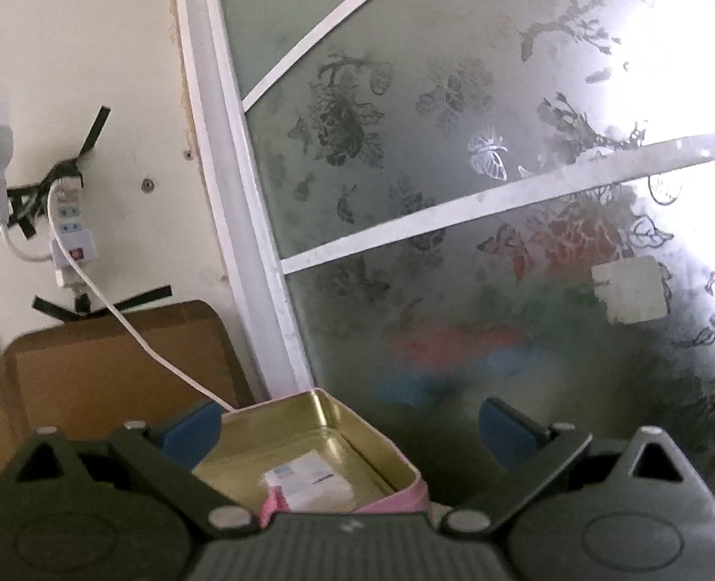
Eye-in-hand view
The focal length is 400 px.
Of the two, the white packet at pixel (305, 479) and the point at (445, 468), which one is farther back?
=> the point at (445, 468)
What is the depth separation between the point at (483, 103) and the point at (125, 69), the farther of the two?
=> 231 mm
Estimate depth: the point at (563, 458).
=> 69 mm
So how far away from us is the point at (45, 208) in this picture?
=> 434 mm
